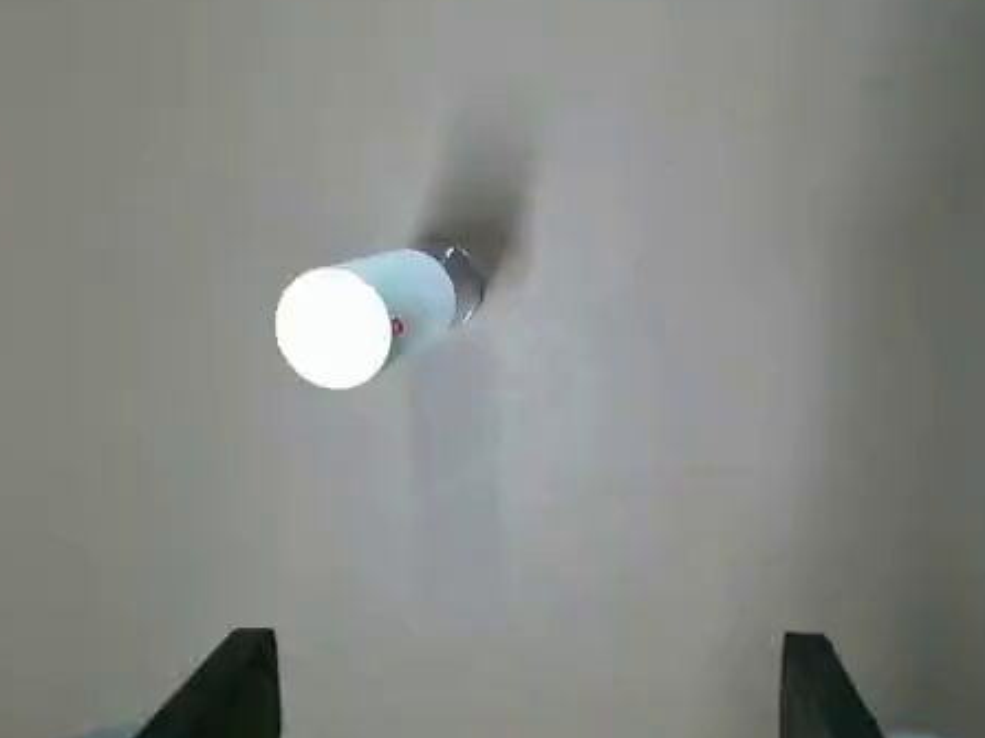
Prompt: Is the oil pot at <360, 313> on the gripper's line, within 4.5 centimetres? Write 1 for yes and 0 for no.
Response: 0

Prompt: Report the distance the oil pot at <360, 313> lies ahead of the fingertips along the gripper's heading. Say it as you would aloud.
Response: Twenty-six centimetres

